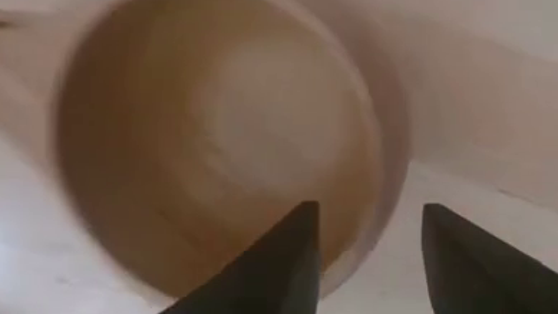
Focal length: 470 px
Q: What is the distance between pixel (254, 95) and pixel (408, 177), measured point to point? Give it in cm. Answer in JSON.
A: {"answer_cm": 6.2}
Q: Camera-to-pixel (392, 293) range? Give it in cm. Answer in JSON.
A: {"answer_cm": 17.5}
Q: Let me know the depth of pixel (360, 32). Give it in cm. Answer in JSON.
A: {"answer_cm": 15.3}
